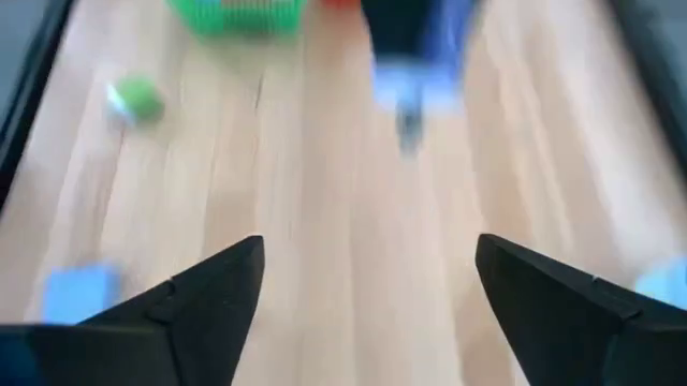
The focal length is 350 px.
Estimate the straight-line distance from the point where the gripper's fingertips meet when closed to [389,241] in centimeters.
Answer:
24.0

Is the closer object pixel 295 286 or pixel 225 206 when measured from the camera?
pixel 295 286

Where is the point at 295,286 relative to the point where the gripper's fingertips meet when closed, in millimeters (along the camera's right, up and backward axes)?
(-53, -70, -213)

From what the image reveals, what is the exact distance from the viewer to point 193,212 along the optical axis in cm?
34.0

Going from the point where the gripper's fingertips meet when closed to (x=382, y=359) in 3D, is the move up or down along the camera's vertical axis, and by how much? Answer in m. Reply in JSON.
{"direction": "down", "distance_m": 0.130}

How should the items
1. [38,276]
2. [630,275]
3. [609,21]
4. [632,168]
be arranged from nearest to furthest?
1. [38,276]
2. [630,275]
3. [632,168]
4. [609,21]

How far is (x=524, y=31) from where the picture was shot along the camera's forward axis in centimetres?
46.4

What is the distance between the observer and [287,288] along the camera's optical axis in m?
0.320

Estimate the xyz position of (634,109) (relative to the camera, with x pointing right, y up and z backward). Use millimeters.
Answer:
(363, 100, -428)

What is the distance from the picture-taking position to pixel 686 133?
0.399m

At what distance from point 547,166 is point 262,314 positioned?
342mm

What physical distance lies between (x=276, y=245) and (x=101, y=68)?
0.953 ft

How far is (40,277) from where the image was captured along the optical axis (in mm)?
308

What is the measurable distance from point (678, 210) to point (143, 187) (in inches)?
22.47

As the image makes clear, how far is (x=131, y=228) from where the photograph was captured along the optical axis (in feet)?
1.082

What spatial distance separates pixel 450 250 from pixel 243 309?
290 mm

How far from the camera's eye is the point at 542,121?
1.352 feet

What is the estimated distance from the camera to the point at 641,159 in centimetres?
40.2

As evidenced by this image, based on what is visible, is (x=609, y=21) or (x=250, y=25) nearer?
(x=250, y=25)

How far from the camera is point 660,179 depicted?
15.53 inches

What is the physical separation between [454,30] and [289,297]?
0.268m

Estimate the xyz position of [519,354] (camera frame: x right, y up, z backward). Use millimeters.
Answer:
(44, -41, -87)

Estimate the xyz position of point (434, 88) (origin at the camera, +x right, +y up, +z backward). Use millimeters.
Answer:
(31, 34, -117)

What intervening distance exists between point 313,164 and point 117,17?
31.0 centimetres

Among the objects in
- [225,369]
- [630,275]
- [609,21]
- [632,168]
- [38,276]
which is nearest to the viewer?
[225,369]

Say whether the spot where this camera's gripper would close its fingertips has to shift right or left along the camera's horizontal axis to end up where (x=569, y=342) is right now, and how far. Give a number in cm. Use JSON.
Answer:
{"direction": "right", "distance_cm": 3.6}

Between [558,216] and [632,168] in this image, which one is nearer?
[558,216]
